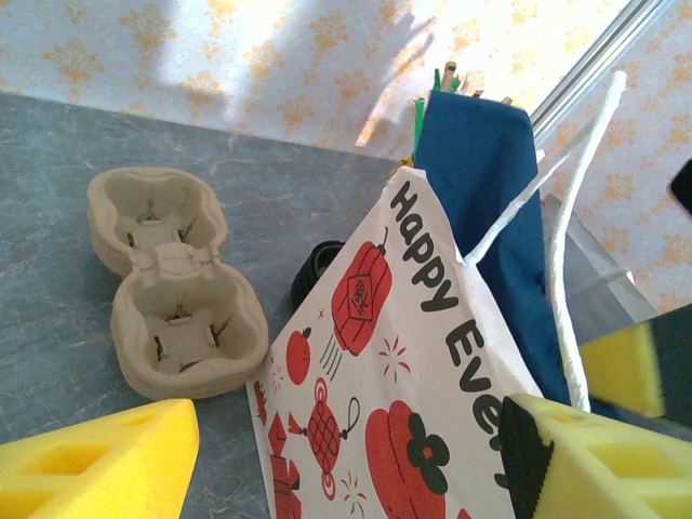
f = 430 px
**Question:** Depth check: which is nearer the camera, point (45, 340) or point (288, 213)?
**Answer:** It looks like point (45, 340) is nearer.

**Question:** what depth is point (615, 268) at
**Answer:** Its depth is about 0.234 m.

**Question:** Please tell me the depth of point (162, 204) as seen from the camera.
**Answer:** 0.401 m from the camera.

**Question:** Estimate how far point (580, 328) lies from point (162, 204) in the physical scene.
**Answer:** 0.356 m or so.

